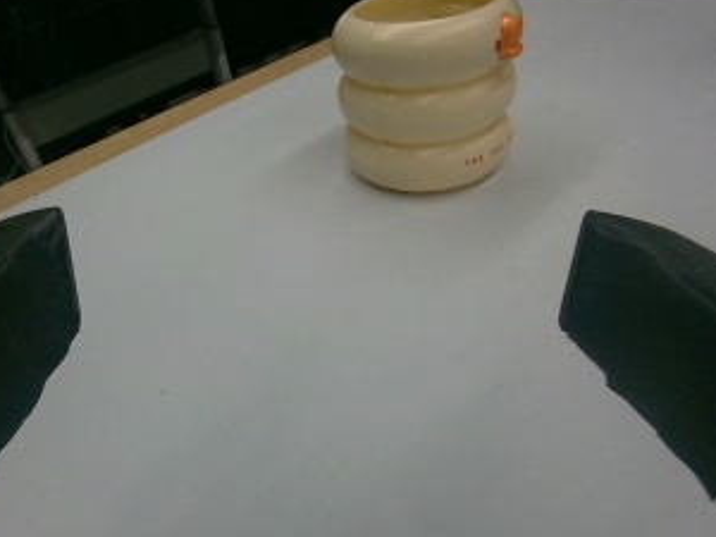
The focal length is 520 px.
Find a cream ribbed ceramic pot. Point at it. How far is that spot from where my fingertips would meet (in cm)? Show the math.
Where the fingertips would meet: pixel (330, 260), depth ~ 11.2 cm
Cream ribbed ceramic pot: pixel (426, 39), depth ~ 25.9 cm
Ahead = object depth - fingertip depth = 25.9 - 11.2 = 14.7 cm
Right of the fingertips ~ 6.1 cm
Down from the fingertips ~ -10.8 cm
Straight-line distance = sqrt(ahead**2 + right**2 + down**2) = sqrt(14.7**2 + 6.1**2 + (-10.8)**2) = 19.2 cm
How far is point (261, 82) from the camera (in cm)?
59.2
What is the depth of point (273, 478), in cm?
19.2
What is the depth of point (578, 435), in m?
0.18
